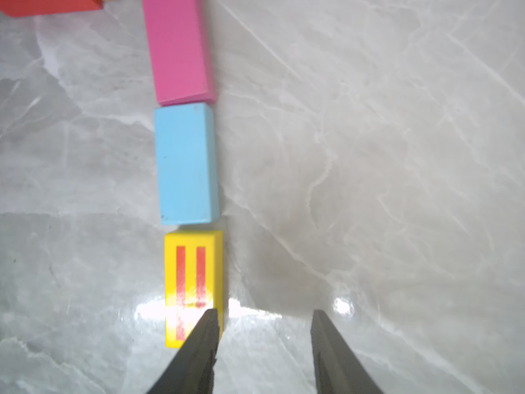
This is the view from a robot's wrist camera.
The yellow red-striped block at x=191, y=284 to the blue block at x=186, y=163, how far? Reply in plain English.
approx 6.0 cm
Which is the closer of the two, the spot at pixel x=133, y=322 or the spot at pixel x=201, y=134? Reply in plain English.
The spot at pixel x=201, y=134 is nearer.
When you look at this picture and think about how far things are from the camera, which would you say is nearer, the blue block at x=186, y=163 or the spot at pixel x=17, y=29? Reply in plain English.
The blue block at x=186, y=163 is in front.
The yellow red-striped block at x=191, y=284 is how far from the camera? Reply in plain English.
11.8 cm or so.
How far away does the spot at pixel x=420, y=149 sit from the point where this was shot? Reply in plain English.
It's 11.7 cm away.
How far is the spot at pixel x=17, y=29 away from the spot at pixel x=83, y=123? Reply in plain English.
approx 6.9 cm
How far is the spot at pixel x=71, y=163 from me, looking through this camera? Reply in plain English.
13.7 cm from the camera.
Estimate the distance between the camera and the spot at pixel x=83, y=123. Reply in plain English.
About 13.5 cm from the camera.
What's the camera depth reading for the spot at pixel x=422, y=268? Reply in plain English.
Depth: 12.0 cm.
